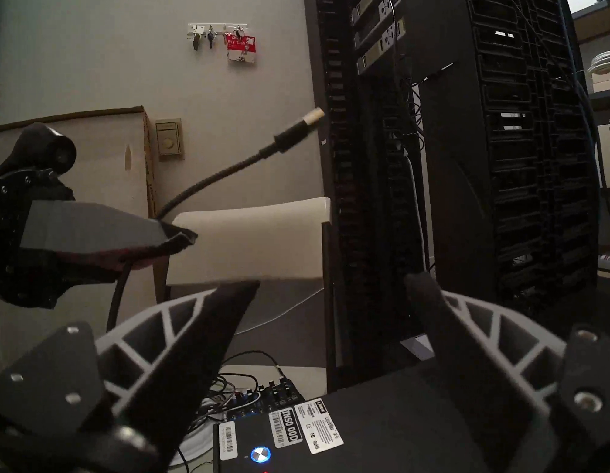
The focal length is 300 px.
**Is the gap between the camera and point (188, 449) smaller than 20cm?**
no

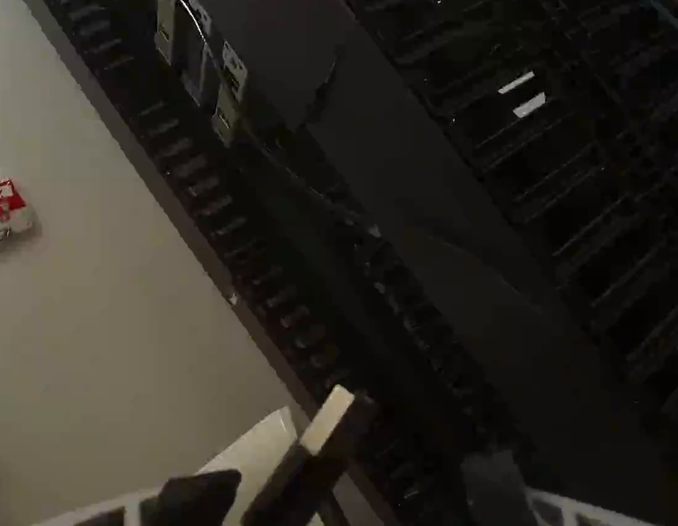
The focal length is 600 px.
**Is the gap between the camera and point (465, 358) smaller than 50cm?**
no

